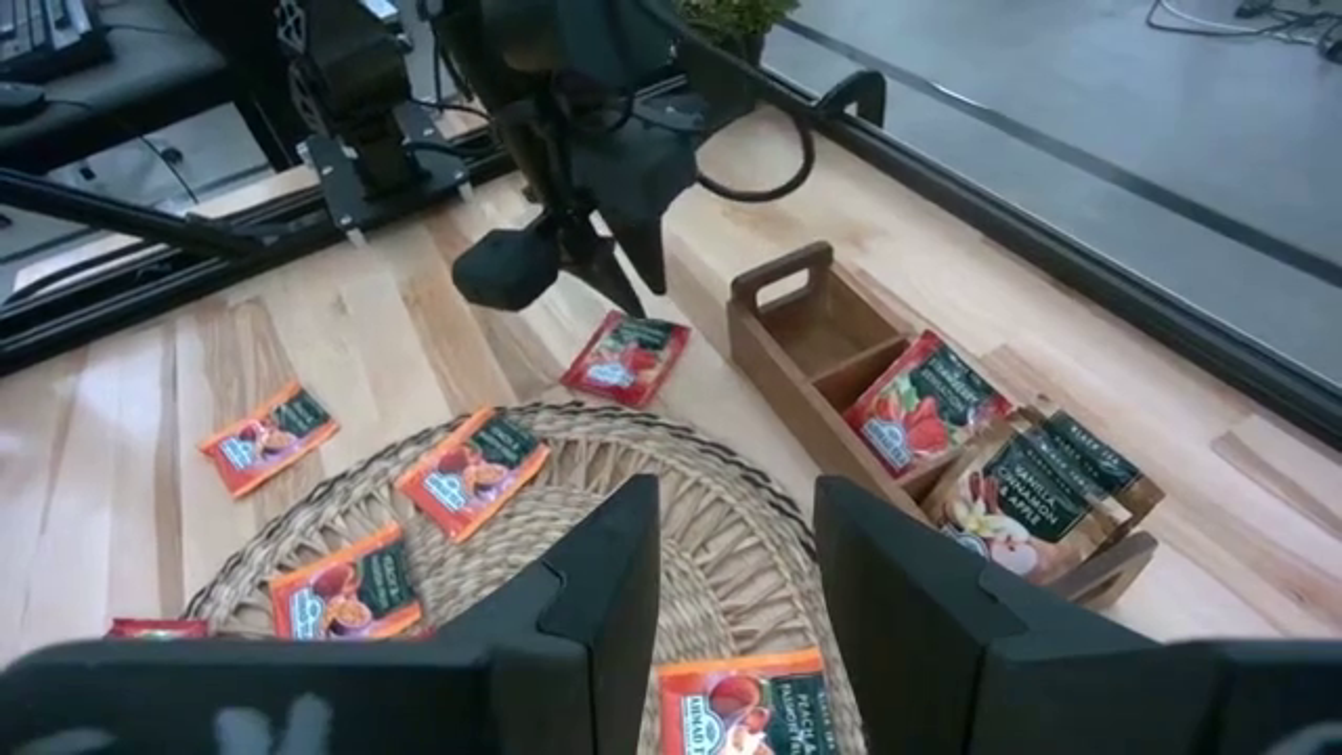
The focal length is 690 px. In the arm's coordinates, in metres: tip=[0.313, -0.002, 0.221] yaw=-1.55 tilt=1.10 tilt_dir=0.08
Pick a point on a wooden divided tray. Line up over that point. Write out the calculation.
Wooden divided tray: at (818, 338)
Spot straight below the gripper: below the picture
Error right in the picture ≈ 0.057 m
Error up in the picture ≈ 0.260 m
Picture right, in the arm's axes = (cos(yaw), sin(yaw)) = (cos(-1.55), sin(-1.55)) = (0.021, -1.000)
Picture up, in the arm's axes = (-sin(yaw), cos(yaw)) = (1.000, 0.021)
Move = error right × picture right + error up × picture up = 0.057 × (0.021, -1.000) + 0.260 × (1.000, 0.021) = (0.261, -0.052) m
Target = tip + move = (0.313, -0.002) + (0.261, -0.052) = (0.574, -0.054) m
Distance to move = √(0.261² + (-0.052)²) = 0.266 m
Lined up already (within 0.02 m)? 0.266 ≥ 0.02, so no
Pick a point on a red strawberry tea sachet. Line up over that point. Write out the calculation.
Red strawberry tea sachet: at (929, 405)
Spot straight below the gripper: below the picture
Error right in the picture ≈ 0.100 m
Error up in the picture ≈ 0.168 m
Picture right, in the arm's axes = (cos(yaw), sin(yaw)) = (cos(-1.55), sin(-1.55)) = (0.021, -1.000)
Picture up, in the arm's axes = (-sin(yaw), cos(yaw)) = (1.000, 0.021)
Move = error right × picture right + error up × picture up = 0.100 × (0.021, -1.000) + 0.168 × (1.000, 0.021) = (0.170, -0.096) m
Target = tip + move = (0.313, -0.002) + (0.170, -0.096) = (0.483, -0.098) m
Distance to move = √(0.170² + (-0.096)²) = 0.195 m
Lined up already (within 0.02 m)? 0.195 ≥ 0.02, so no
